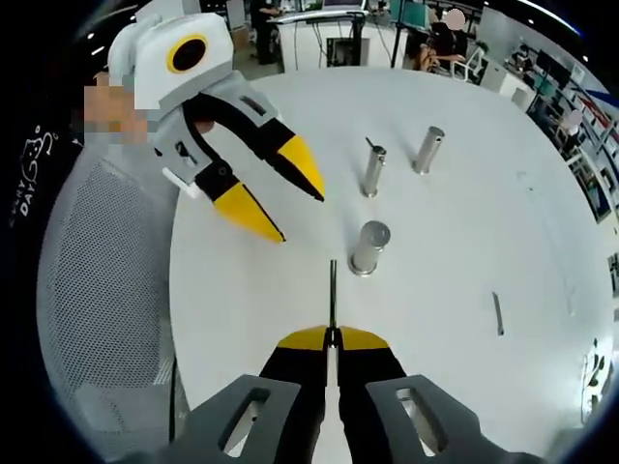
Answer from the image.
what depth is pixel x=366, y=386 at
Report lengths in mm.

approximately 53 millimetres

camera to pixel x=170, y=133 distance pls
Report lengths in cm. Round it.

approximately 10 centimetres

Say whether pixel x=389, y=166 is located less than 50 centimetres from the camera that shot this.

yes

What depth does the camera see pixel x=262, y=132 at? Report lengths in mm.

approximately 122 millimetres

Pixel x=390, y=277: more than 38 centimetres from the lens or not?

no

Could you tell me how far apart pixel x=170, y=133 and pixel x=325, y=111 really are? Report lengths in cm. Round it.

approximately 26 centimetres

